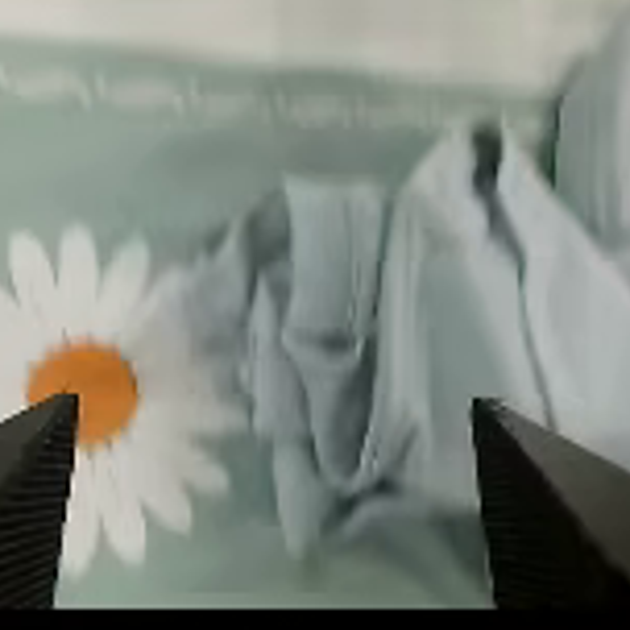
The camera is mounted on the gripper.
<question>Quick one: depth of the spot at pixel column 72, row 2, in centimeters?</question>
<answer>In camera coordinates, the spot at pixel column 72, row 2 has a depth of 34.6 centimeters.</answer>
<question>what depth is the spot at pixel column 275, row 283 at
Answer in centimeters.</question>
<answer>The spot at pixel column 275, row 283 has a depth from the camera of 36.8 centimeters.</answer>
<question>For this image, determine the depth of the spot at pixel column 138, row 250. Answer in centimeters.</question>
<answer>The camera is separated from the spot at pixel column 138, row 250 by 34.7 centimeters.</answer>
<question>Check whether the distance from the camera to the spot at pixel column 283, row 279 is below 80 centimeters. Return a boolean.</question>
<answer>True</answer>
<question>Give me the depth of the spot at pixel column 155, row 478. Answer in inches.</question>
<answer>Seen from the camera, the spot at pixel column 155, row 478 lies at a depth of 13.5 inches.</answer>
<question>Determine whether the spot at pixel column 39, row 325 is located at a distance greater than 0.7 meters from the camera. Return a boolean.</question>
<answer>False</answer>
